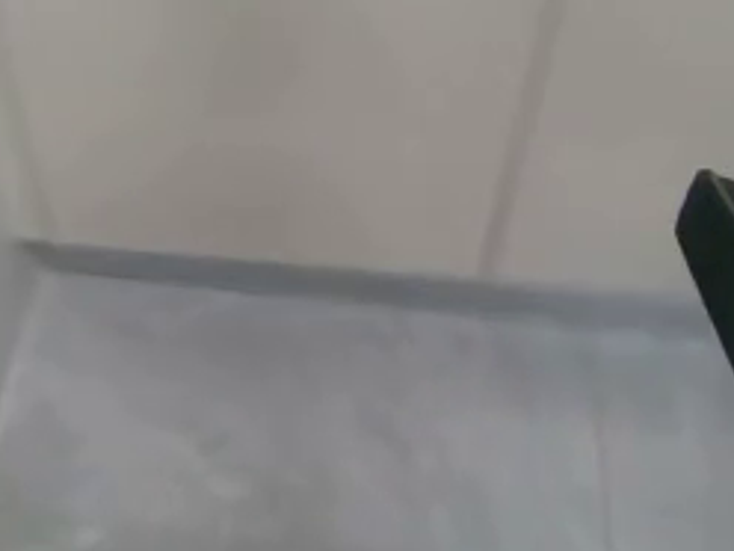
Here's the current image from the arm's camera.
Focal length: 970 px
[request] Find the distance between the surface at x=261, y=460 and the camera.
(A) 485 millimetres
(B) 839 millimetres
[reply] (B) 839 millimetres
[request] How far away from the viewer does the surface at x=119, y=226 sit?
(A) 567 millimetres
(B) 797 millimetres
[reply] (B) 797 millimetres
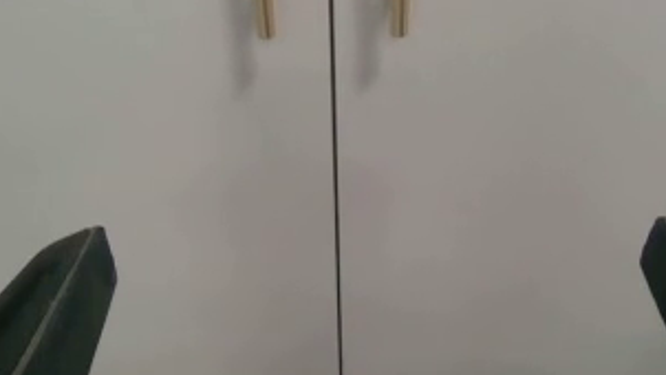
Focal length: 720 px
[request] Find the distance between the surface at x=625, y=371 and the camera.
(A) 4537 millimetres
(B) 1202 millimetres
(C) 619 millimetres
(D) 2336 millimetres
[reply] (C) 619 millimetres
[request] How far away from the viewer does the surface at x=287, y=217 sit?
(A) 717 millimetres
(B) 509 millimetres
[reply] (B) 509 millimetres
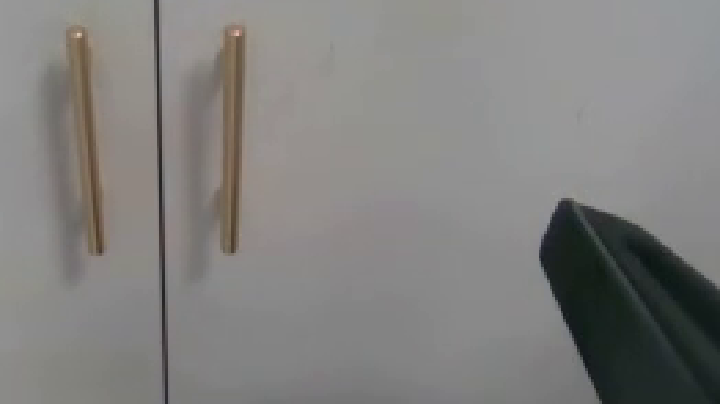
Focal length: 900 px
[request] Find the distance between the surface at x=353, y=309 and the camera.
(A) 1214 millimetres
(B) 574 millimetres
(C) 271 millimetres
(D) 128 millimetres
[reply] (B) 574 millimetres
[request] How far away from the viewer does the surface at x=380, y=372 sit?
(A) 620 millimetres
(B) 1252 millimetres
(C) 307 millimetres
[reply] (A) 620 millimetres
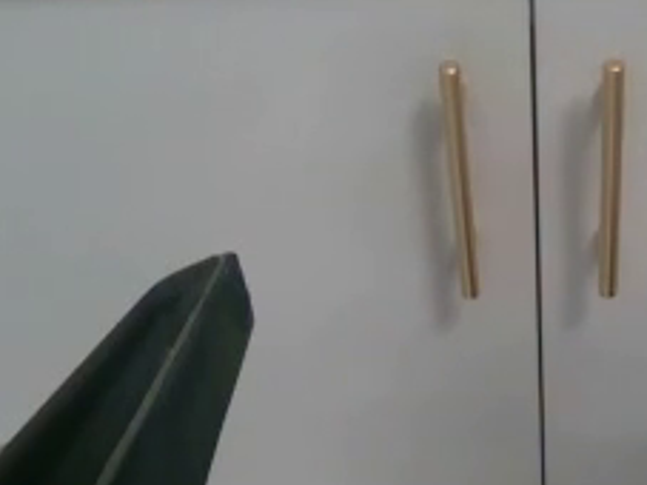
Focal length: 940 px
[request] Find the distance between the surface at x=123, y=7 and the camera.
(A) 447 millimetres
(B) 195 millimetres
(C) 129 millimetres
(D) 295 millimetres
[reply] (A) 447 millimetres
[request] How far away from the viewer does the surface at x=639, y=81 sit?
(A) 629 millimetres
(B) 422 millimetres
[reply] (B) 422 millimetres
